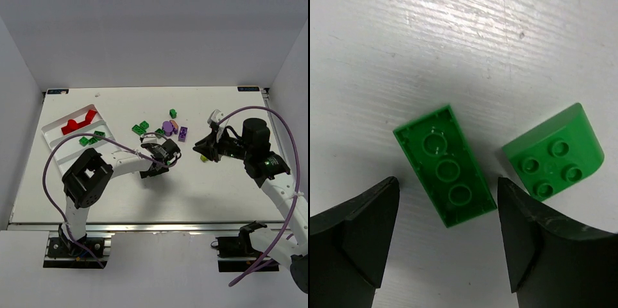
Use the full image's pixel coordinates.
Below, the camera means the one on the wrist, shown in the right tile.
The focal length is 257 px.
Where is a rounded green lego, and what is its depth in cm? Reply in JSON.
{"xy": [553, 161], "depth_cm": 12.7}
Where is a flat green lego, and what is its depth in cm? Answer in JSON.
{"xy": [445, 167], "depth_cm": 13.6}
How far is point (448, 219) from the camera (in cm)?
14.5
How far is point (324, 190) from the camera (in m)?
0.151
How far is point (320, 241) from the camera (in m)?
0.065
